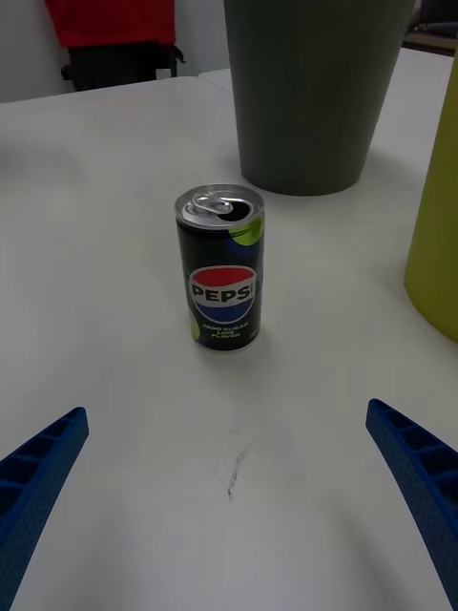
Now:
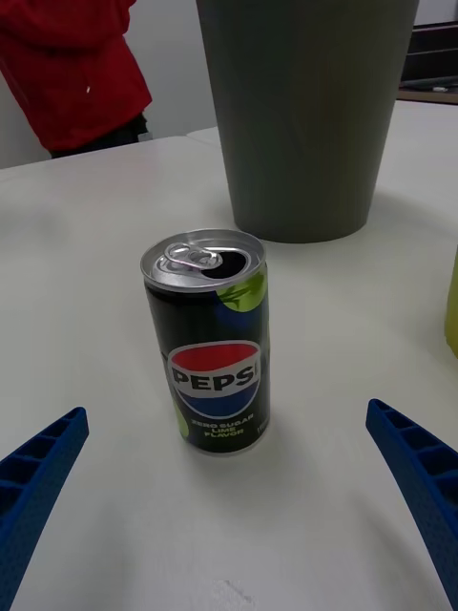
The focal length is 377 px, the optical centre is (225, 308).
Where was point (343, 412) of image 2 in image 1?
[315, 329]
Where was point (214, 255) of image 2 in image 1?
[227, 204]
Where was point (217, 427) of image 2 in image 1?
[221, 330]
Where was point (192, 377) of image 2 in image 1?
[206, 291]
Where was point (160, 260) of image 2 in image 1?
[188, 204]
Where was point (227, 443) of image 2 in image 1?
[227, 343]
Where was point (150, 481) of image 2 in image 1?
[171, 366]
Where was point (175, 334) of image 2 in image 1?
[196, 259]
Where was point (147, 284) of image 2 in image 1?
[178, 220]
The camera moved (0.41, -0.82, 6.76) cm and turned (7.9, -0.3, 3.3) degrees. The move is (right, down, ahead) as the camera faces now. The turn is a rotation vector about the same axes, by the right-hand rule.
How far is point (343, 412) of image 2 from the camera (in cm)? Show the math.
In image 1: (315, 329)
Lens distortion: small
Corrected for the turn = (315, 329) rotated by (-7.9, 0.3, -3.3) degrees = (321, 376)
Disparity in y = 376 - 412 = -36 px
Pixels from centre = 376 - 308 = 68 px
Depth = (focal length * move down - pixels from centre * move ahead) / disparity = (377 * (-0.82) - 68 * 6.76) / (-36) = (-309.14 - 459.68) / (-36) = -768.82 / (-36) = 21.4 cm
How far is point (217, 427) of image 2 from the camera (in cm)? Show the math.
In image 1: (221, 330)
Lens distortion: small
Corrected for the turn = (221, 330) rotated by (-7.9, 0.3, -3.3) degrees = (226, 383)
Disparity in y = 383 - 427 = -44 px
Pixels from centre = 383 - 308 = 75 px
Depth = (focal length * move down - pixels from centre * move ahead) / disparity = (377 * (-0.82) - 75 * 6.76) / (-44) = (-309.14 - 507) / (-44) = -816.14 / (-44) = 18.5 cm
